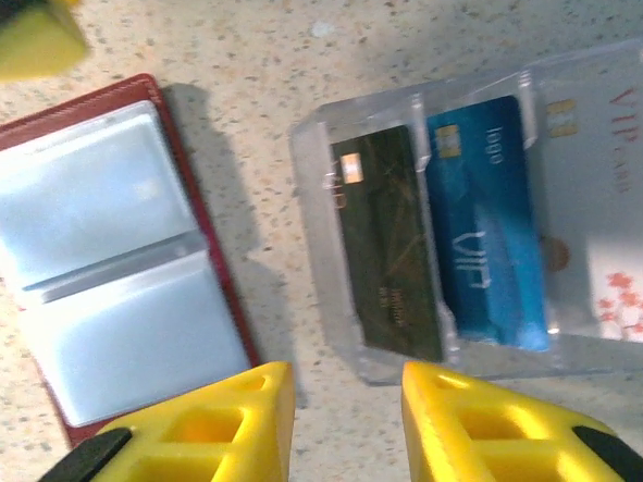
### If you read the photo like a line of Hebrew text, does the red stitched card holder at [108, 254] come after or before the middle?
after

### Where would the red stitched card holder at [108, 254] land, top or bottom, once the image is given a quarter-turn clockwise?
top

